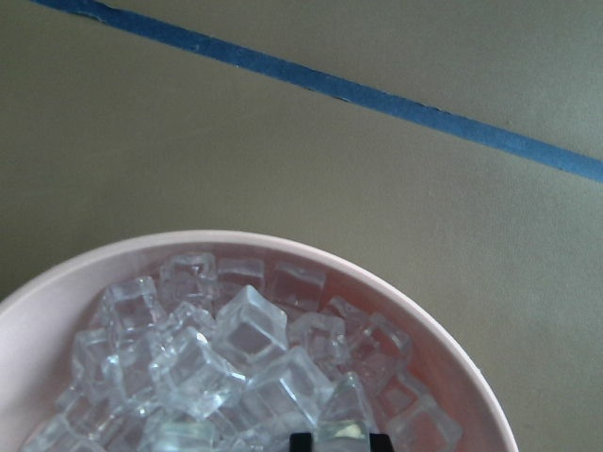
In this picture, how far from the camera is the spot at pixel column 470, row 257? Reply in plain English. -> From where the picture was taken, the spot at pixel column 470, row 257 is about 22.7cm away.
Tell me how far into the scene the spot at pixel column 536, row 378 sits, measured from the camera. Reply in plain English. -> The camera depth at the spot at pixel column 536, row 378 is 23.2cm.
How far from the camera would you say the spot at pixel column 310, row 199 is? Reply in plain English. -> From where the picture was taken, the spot at pixel column 310, row 199 is about 22.6cm away.
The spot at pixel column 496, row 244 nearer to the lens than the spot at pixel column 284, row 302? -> No
